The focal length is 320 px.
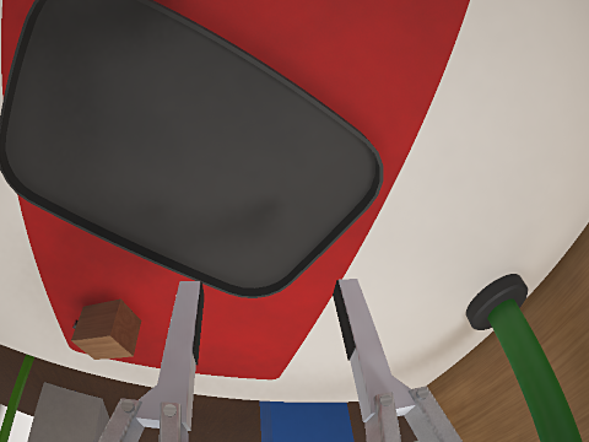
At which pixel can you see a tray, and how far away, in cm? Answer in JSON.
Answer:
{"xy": [178, 145], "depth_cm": 18.3}

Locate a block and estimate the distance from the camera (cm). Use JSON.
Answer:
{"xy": [107, 330], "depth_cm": 23.7}

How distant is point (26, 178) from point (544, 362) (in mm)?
512

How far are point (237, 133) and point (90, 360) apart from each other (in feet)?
1.229

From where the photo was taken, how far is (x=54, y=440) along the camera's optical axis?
1.525 metres

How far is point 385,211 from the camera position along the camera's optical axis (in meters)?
0.241

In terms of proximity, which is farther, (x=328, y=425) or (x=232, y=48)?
(x=328, y=425)

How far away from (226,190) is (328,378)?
0.337m

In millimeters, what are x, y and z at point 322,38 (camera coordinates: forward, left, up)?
(159, -17, 102)

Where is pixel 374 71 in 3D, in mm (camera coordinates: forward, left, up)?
(174, -50, 89)

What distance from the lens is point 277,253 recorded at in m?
0.248

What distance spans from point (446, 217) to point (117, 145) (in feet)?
0.848

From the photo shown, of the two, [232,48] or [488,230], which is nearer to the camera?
[232,48]

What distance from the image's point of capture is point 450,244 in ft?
0.907

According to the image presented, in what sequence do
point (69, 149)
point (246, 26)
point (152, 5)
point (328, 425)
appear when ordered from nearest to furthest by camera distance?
point (152, 5), point (246, 26), point (69, 149), point (328, 425)

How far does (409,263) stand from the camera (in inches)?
11.13

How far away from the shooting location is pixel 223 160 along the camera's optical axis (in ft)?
0.636

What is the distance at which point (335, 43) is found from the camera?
16.1 centimetres

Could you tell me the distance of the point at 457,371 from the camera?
0.490m
